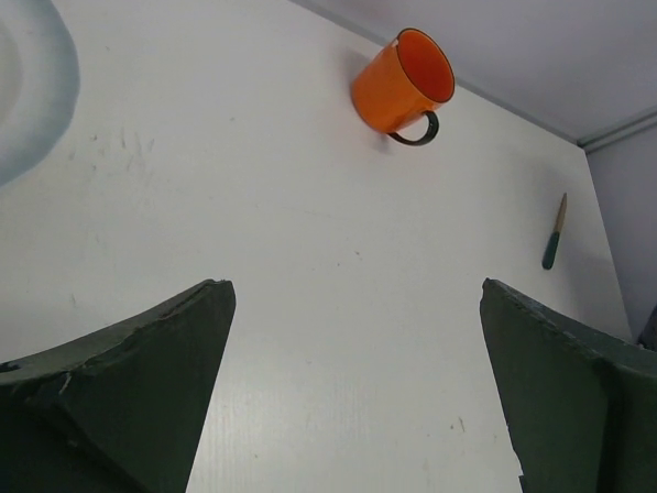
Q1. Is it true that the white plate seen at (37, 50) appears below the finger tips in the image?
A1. no

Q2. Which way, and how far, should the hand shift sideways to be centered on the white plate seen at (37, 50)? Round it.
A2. 21 centimeters to the left

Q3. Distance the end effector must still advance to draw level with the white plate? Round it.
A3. about 19 centimeters

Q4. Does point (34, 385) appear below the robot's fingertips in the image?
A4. yes

